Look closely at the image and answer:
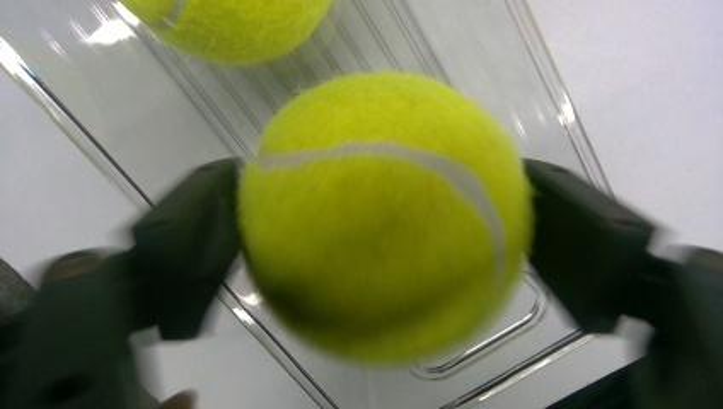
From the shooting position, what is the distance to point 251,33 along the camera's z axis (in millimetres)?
95

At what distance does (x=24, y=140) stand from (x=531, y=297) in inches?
9.42

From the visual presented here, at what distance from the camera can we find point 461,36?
14.9cm

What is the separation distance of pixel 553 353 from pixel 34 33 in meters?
0.28

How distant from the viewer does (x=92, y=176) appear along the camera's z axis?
6.09 inches

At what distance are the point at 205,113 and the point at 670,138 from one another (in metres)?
0.21

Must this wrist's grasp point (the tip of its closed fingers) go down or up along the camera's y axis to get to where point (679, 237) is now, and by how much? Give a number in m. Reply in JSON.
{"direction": "down", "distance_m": 0.021}

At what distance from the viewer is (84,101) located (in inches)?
5.71

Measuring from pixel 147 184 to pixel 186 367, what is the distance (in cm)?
9.6

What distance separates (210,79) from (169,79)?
1.6 centimetres

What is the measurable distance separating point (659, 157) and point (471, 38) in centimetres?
10.7

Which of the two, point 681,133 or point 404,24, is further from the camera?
point 681,133

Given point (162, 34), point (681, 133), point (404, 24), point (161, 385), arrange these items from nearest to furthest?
point (162, 34) < point (404, 24) < point (681, 133) < point (161, 385)

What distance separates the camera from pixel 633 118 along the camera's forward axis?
0.540 feet

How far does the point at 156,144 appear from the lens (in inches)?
5.97

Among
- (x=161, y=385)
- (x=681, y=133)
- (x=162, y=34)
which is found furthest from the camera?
(x=161, y=385)

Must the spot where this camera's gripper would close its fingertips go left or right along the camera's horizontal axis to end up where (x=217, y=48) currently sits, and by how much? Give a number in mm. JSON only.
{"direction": "left", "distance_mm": 43}

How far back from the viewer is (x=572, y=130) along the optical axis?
16.4cm

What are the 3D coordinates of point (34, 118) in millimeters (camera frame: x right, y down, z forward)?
(-131, -35, 147)

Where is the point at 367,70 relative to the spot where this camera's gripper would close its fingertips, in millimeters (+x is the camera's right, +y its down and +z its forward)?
(-2, -50, 42)

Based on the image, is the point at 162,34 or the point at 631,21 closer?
the point at 162,34

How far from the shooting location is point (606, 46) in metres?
0.15

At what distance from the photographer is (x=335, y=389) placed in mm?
198

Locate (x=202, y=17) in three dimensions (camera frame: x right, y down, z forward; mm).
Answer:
(-39, -46, 90)

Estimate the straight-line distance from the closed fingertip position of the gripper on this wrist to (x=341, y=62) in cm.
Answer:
6.7

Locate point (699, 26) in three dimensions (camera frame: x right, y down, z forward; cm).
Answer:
(14.1, -7.5, 15.4)
